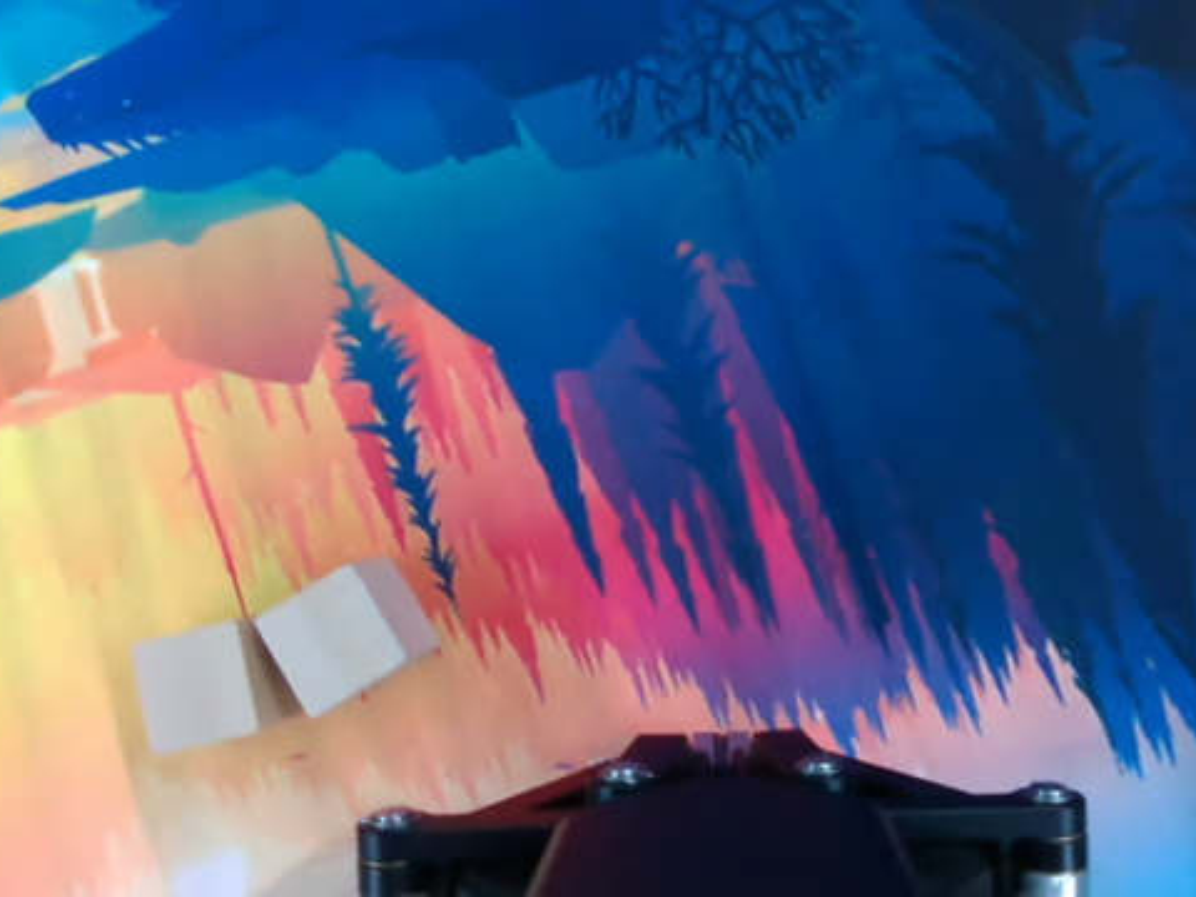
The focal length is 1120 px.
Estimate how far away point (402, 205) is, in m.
0.33
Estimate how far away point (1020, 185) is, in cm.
31.6
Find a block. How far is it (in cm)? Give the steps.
Position in the image: (347, 634)
Opposite edges: (317, 581), (376, 682)
Span in the image = √((376 - 317)² + (682 - 581)²) = 117 px
Actual span ≈ 3.1 cm
Distance = focal length × actual span / span in the image = 1120 × 3.1 / 117 = 29.7 cm
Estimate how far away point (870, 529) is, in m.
0.32
